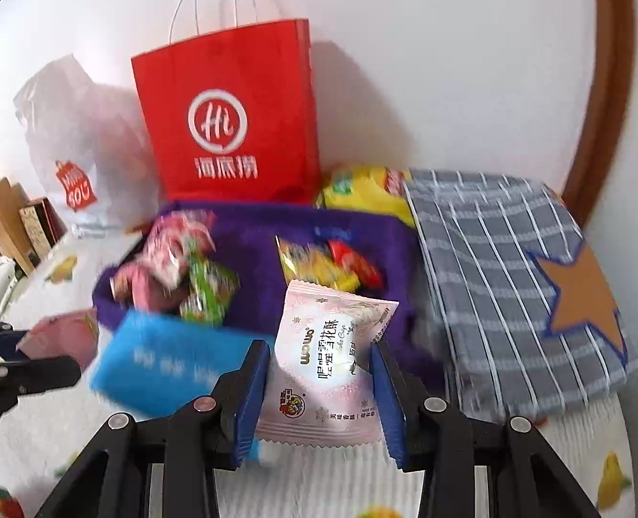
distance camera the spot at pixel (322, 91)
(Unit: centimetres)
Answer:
38.5 centimetres
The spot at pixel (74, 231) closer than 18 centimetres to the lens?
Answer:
No
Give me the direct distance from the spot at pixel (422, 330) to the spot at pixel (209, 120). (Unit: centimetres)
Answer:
34.5 centimetres
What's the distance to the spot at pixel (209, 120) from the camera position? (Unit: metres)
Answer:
0.323 metres
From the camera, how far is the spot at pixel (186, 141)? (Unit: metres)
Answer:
0.347 metres
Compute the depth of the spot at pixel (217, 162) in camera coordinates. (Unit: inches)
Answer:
14.3 inches
